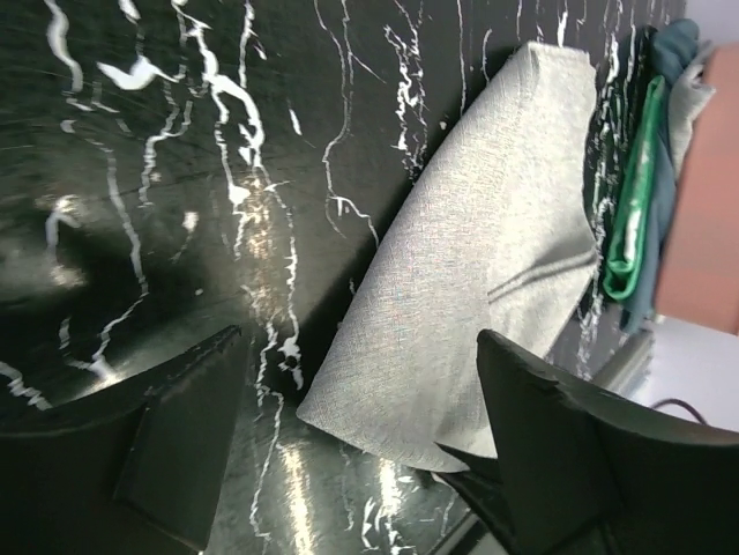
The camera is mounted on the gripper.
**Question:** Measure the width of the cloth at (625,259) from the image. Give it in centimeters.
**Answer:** 2.9

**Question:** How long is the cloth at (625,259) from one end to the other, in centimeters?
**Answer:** 24.5

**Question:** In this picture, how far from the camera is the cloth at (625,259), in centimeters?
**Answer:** 48.4

